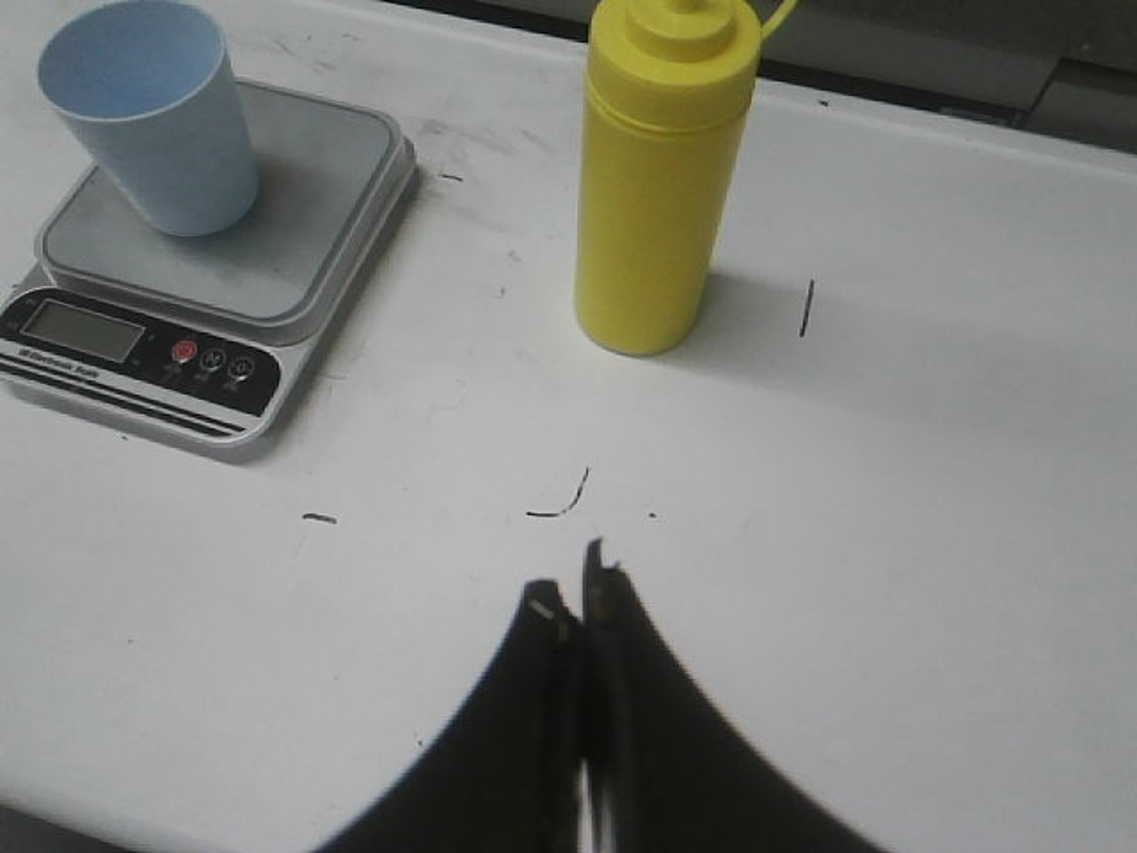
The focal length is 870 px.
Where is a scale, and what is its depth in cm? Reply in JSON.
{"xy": [269, 286], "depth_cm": 41.0}
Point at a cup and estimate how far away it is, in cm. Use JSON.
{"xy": [151, 116], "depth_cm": 34.4}
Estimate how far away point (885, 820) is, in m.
0.335
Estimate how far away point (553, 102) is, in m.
0.532
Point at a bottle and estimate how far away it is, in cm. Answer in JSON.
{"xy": [658, 183], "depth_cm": 33.3}
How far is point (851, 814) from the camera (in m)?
0.336
